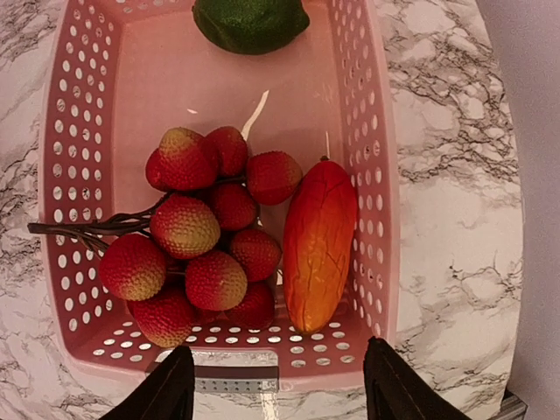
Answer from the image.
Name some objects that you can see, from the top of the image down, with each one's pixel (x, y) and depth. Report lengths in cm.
green lime: [250, 27], 17.7 cm
pink plastic basket: [124, 73], 22.7 cm
orange red mango: [321, 219], 17.9 cm

